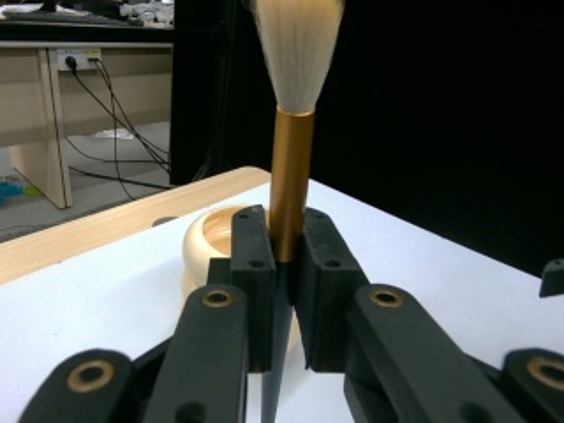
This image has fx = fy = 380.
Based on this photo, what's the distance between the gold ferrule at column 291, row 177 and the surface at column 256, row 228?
1.7 cm.
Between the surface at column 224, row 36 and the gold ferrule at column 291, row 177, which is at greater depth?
The surface at column 224, row 36.
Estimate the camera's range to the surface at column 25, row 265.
37.8 cm.
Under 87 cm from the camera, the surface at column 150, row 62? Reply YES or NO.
NO.
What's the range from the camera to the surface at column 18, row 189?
168.0 cm.
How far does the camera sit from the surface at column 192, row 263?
25.8 cm.
